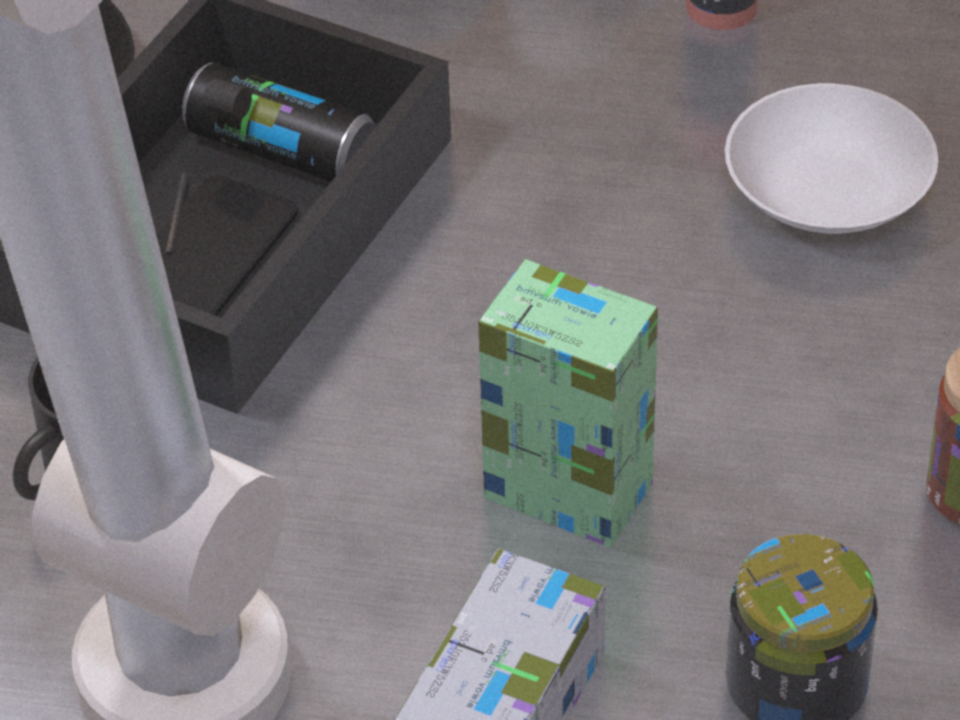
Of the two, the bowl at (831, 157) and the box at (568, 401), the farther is the bowl.
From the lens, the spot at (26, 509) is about 1.89 metres away.
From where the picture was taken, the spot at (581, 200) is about 2.08 metres away.
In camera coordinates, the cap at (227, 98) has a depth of 2.06 metres.
